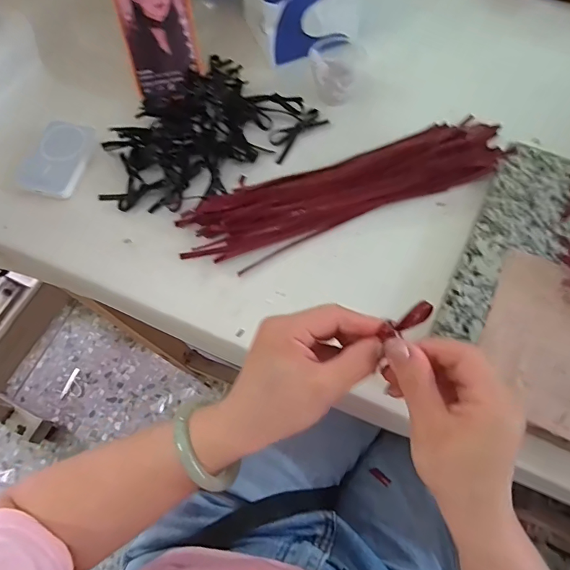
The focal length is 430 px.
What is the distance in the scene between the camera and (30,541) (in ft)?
0.919

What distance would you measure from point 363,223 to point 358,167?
2.33 inches

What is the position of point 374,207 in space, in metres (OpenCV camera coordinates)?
(0.096, -0.082, 0.456)

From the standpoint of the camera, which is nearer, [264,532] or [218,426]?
[218,426]

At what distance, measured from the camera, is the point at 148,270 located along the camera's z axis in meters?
0.444

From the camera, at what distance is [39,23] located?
1.756ft

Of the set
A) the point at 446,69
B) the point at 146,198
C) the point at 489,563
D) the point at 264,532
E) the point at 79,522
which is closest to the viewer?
the point at 489,563

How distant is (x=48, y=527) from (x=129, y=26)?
19.65 inches

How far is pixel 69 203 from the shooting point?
0.477 meters

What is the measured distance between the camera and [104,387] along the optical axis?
1106 millimetres

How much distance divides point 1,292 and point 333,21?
1134mm

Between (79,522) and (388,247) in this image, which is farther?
(388,247)

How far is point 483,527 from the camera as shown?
10.19 inches

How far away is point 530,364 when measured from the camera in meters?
0.364

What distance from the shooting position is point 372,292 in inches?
17.02

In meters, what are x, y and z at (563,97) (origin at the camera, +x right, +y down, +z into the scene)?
(0.311, -0.209, 0.478)

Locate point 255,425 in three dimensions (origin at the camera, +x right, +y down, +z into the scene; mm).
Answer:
(-19, 92, 280)

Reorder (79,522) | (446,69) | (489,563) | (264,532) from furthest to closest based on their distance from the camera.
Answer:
(446,69)
(264,532)
(79,522)
(489,563)

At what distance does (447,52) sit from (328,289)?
352 mm

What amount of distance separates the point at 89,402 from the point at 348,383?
1010 millimetres

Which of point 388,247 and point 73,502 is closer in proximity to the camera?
point 73,502

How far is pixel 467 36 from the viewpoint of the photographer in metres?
0.543

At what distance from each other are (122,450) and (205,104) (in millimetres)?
382
